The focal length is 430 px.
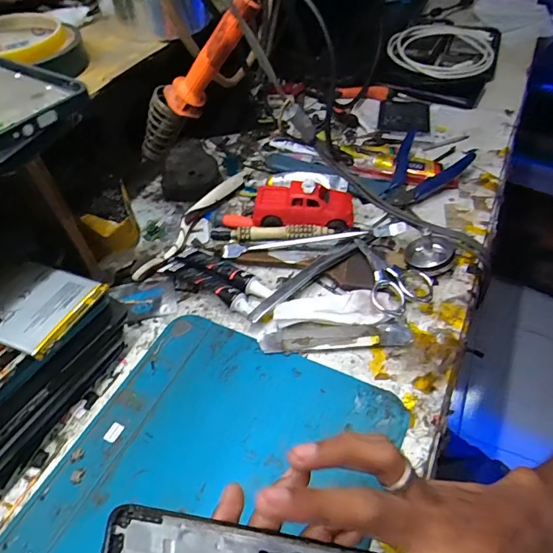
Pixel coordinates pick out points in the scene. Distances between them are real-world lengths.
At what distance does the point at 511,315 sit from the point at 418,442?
47.43 inches

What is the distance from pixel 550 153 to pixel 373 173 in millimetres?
784

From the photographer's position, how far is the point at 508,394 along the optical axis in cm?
119.7

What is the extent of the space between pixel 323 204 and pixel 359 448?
246 millimetres

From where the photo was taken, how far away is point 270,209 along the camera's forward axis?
0.405m

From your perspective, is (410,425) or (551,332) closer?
(410,425)

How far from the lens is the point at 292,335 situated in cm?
34.1

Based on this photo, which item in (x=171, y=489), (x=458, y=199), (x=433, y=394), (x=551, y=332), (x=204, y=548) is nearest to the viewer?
(x=204, y=548)

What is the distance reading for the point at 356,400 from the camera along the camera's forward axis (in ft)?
1.000

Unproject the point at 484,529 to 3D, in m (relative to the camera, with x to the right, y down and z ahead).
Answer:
(0.097, 0.118, 0.203)

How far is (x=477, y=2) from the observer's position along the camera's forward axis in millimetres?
716

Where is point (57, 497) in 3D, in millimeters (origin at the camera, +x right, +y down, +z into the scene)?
(-140, 140, 277)

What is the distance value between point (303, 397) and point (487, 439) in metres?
1.032

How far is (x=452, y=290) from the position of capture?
36.6 centimetres

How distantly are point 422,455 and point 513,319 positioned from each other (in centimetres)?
120.2

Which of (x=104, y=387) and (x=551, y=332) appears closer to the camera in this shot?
(x=104, y=387)

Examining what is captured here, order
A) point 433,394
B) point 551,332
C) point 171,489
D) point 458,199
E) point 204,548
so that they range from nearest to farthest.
1. point 204,548
2. point 171,489
3. point 433,394
4. point 458,199
5. point 551,332

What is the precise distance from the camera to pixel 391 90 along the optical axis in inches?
22.52

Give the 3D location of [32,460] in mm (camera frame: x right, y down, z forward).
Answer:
(-166, 126, 296)

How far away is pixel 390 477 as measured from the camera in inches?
8.00

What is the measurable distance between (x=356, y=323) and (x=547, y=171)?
2.919 feet

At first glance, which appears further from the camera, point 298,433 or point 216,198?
point 216,198

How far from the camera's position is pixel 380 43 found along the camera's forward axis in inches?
24.53
